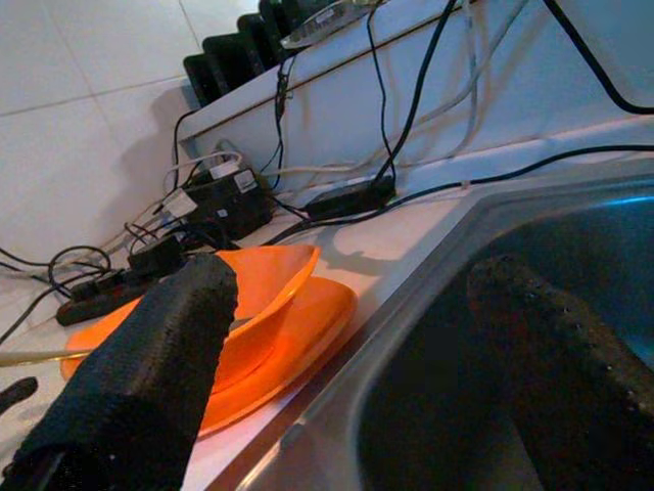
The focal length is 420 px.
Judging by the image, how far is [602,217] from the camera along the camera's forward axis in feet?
1.172

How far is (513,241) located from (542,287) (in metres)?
0.321

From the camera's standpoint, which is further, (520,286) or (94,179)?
(94,179)

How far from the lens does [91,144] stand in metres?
0.759

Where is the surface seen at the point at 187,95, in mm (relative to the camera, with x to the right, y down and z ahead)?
(-313, -318, 896)

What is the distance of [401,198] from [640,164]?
0.875ft

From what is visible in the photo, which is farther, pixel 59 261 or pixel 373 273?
pixel 59 261

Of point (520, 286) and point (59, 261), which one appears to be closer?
point (520, 286)

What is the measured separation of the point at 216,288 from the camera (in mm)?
86

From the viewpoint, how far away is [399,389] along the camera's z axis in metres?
0.263

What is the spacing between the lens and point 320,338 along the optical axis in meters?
0.281

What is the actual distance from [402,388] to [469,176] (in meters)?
0.325

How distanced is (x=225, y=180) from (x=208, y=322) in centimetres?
65.1

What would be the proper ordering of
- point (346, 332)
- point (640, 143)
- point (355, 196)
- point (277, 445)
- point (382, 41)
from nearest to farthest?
point (277, 445)
point (346, 332)
point (640, 143)
point (382, 41)
point (355, 196)

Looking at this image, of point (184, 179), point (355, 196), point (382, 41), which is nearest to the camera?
point (382, 41)

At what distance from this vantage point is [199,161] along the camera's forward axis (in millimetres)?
786

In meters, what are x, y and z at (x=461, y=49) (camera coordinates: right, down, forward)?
(0.145, -0.208, 0.445)

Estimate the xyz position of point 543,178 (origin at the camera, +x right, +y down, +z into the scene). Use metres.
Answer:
(0.231, -0.065, 0.437)

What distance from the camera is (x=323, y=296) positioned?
34.4 cm

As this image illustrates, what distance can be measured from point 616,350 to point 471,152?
18.74 inches

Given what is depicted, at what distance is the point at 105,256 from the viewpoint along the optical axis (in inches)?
28.88

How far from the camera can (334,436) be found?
0.218 m

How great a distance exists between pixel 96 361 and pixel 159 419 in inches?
0.52
